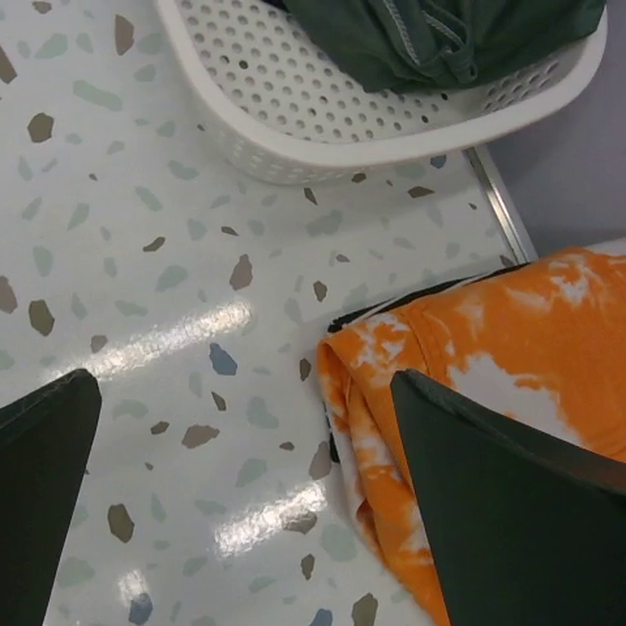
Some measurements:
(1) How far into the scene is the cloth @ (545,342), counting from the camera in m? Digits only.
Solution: 0.272
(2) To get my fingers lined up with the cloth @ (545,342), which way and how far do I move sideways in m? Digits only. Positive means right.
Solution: +0.161
